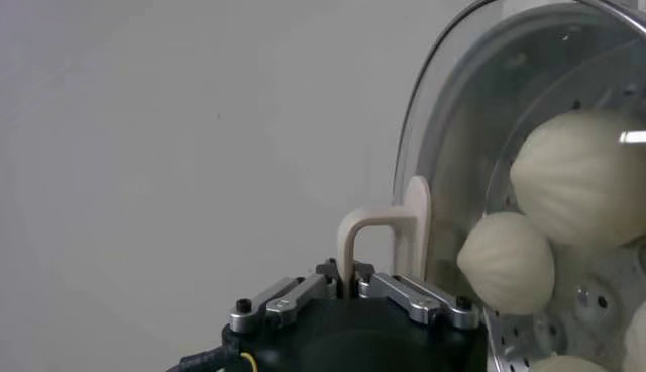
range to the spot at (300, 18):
47.4 cm
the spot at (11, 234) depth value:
49.2 cm
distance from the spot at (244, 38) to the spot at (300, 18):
8.5 cm
